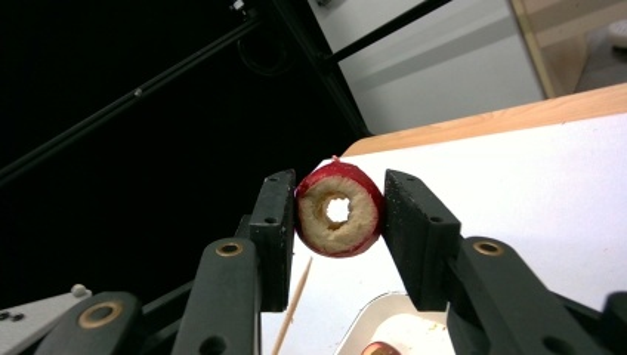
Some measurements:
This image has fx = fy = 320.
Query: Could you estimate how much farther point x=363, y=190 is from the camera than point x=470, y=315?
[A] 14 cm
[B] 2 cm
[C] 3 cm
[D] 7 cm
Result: C
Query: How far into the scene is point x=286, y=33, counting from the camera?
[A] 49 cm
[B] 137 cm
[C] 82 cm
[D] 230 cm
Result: B
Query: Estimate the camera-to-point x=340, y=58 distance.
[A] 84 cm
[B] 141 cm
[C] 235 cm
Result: B
